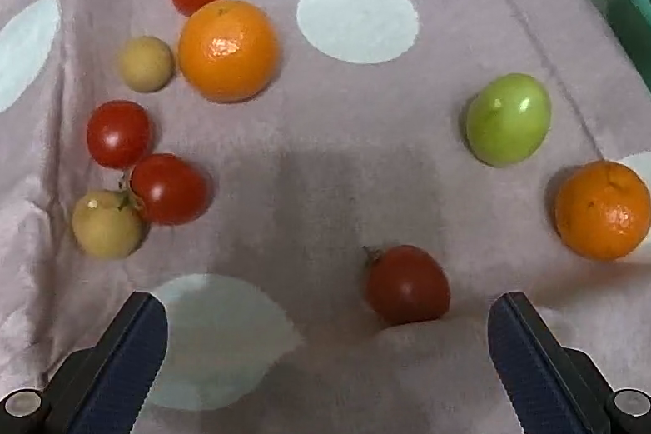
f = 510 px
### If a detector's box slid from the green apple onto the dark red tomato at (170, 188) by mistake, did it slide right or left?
left

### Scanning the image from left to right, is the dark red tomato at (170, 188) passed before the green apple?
yes

